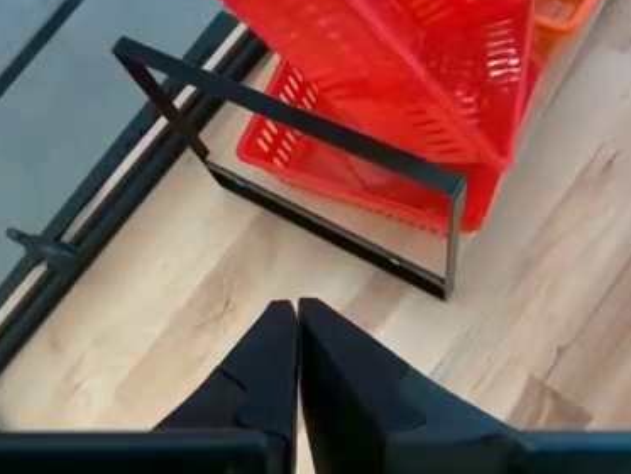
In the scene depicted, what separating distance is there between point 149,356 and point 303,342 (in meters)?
0.364

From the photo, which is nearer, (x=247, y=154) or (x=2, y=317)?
(x=247, y=154)

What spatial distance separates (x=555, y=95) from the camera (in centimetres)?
42.9

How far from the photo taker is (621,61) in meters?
0.429

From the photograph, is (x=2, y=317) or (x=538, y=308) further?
(x=2, y=317)

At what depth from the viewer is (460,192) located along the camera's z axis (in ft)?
0.804

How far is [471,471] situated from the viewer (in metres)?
0.042

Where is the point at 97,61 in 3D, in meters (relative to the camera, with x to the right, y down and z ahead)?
(-0.708, -0.568, 1.687)

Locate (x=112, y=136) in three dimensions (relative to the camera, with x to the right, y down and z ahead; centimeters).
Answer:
(-60.9, -30.2, 157.3)

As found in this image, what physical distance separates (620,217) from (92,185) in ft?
1.370

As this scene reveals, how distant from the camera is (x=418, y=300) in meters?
0.398

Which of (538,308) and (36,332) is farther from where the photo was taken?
(36,332)

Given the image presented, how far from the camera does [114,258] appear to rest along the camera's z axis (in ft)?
1.493

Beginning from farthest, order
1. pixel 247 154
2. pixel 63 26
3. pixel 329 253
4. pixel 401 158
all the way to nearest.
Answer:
pixel 63 26, pixel 329 253, pixel 247 154, pixel 401 158

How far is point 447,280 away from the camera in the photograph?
1.205ft

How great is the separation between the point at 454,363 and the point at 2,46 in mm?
2018

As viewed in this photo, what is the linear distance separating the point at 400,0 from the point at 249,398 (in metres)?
0.295

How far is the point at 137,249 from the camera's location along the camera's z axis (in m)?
0.453

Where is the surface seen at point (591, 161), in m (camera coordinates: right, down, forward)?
(0.190, -0.053, 0.409)

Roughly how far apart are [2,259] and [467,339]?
152.1 cm

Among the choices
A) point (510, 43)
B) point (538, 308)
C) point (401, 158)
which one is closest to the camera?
point (401, 158)

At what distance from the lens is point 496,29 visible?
12.20 inches

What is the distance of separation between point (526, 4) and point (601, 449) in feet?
1.014
